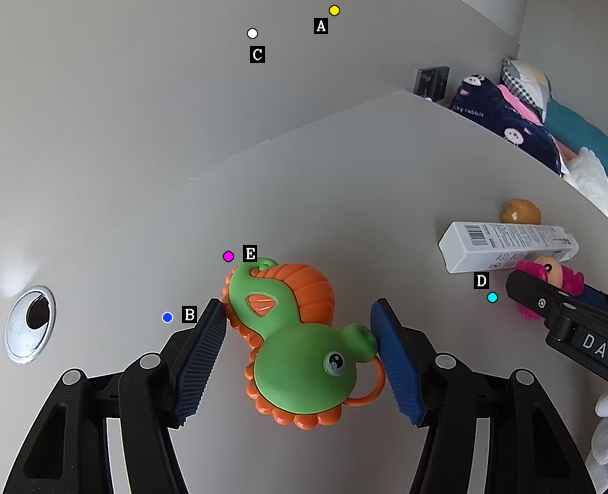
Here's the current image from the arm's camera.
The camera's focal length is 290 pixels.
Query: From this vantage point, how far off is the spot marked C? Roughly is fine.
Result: 183 millimeters
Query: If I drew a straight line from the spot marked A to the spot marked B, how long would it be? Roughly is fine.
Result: 314 millimeters
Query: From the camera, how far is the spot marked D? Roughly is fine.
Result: 167 millimeters
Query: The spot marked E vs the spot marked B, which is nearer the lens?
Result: the spot marked B
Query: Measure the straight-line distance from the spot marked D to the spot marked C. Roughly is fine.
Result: 274 millimeters
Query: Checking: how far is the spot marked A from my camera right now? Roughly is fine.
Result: 219 millimeters
